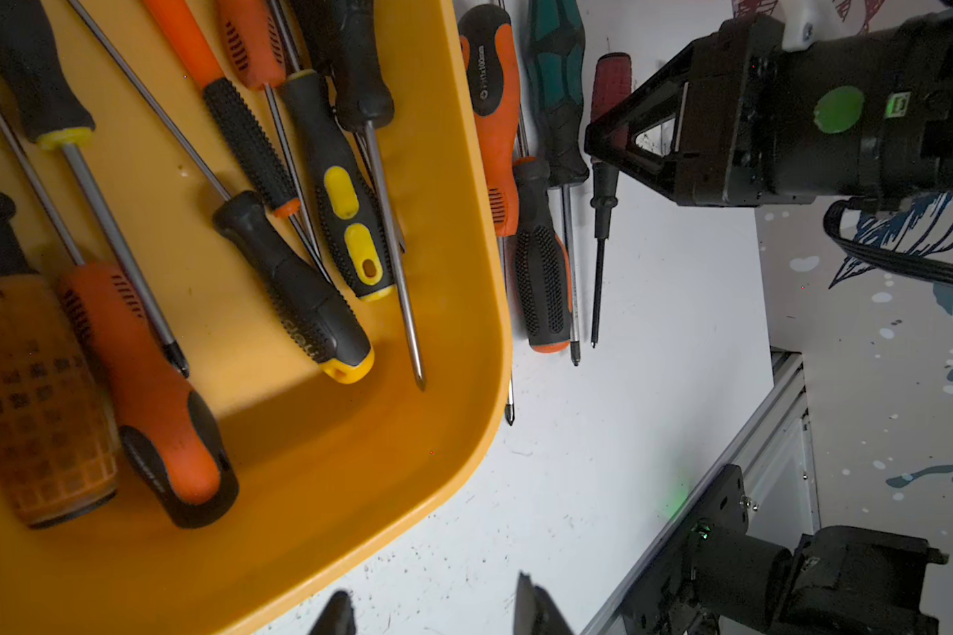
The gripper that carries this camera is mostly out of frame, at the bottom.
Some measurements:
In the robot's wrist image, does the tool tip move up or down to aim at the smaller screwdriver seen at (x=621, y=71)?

up

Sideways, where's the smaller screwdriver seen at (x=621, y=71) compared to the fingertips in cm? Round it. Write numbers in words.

ten centimetres to the right

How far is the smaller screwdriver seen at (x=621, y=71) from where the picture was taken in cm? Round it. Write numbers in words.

twenty-six centimetres

